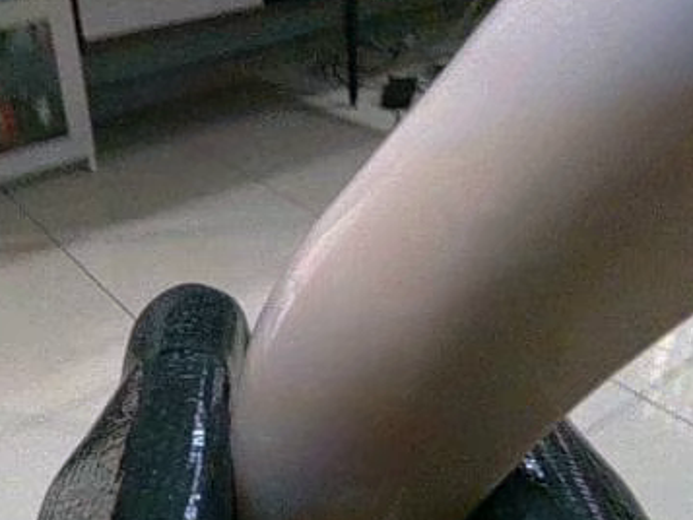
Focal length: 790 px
please estimate depth for the point at (x=264, y=356)
=> 2.4 inches
What depth would a depth sensor at the camera report for the point at (x=468, y=495)?
=> 2.5 inches
Check whether the distance from the camera to the point at (x=305, y=451) is below 4 inches. (Y/N)
=> Y
